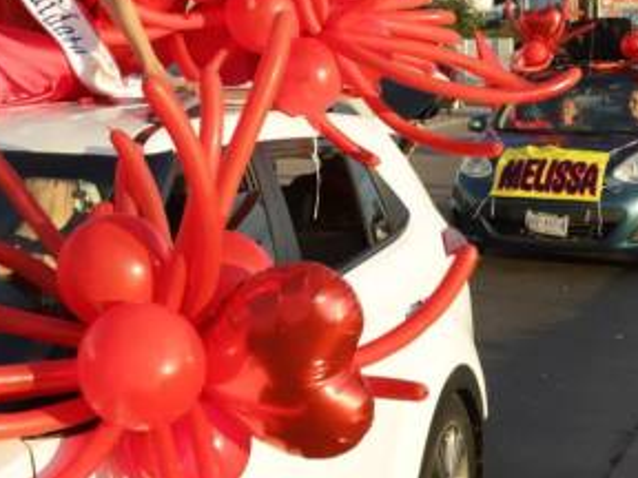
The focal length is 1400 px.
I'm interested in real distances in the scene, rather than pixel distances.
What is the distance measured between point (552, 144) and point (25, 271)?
8217mm

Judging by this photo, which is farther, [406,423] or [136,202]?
[406,423]

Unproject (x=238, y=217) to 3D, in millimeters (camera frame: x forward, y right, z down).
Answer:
(3380, -196, -51)

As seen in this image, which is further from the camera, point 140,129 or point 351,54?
point 351,54

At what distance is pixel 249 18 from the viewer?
3.91m

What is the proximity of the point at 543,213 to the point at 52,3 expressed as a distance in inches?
267

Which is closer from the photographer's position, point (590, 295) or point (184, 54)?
point (184, 54)

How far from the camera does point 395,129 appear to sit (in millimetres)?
4345

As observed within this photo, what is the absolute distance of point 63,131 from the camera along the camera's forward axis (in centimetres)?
334

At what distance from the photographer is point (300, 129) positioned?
3916mm

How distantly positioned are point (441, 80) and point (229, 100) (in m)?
0.67

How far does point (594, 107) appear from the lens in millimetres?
11243

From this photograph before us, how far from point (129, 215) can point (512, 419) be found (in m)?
4.32

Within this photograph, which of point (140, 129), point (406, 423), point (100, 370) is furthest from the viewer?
point (406, 423)

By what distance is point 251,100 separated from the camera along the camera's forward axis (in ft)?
8.41

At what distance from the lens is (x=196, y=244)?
2.49m

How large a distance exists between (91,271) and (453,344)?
6.75 ft

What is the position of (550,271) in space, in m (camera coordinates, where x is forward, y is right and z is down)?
(10.37, 1.70, 0.23)

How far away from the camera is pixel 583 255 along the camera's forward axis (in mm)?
10318

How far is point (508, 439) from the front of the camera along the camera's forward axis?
629 cm

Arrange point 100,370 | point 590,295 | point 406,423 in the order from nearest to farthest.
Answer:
1. point 100,370
2. point 406,423
3. point 590,295

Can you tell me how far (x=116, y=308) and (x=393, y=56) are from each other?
1.93 m

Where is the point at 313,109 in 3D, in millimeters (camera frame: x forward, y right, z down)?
(3775, -15, -351)
